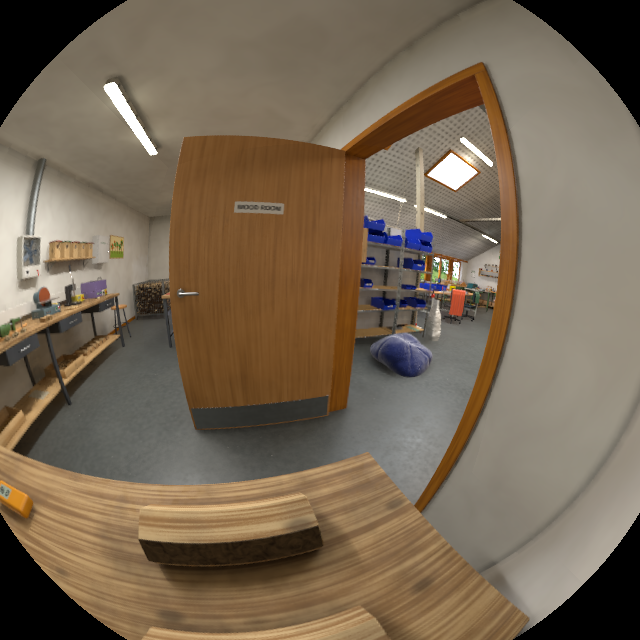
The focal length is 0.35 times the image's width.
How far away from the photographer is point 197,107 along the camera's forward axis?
3.473 feet

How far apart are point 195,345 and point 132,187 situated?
3.491m

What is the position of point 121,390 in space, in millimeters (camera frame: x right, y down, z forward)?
(-2065, 733, 1615)

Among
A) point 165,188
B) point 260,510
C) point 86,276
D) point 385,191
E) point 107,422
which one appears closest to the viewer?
point 260,510

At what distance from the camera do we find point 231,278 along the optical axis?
125.2 cm

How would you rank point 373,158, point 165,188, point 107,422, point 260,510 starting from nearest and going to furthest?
point 260,510 → point 107,422 → point 165,188 → point 373,158

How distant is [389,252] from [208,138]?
3.344 meters

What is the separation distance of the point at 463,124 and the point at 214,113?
444.9cm

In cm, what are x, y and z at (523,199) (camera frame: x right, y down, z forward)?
(59.0, -34.9, 39.3)

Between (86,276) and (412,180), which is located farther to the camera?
(412,180)

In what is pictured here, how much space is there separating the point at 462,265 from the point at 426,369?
9.538 m

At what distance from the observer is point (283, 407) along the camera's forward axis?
1598mm

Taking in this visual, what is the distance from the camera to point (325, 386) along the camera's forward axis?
1676 millimetres

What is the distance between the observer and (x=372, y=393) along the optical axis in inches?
84.06

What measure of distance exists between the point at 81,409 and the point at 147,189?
3539mm

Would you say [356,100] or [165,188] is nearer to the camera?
[356,100]

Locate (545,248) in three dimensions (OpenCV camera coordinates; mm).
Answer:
(609, -193, 366)

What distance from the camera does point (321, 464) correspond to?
1.255 meters

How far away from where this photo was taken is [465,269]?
9.633 metres

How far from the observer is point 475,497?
0.517 meters

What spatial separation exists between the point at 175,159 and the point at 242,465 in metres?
3.315

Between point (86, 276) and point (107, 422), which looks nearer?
point (107, 422)

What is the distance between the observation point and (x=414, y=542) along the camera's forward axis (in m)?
0.200
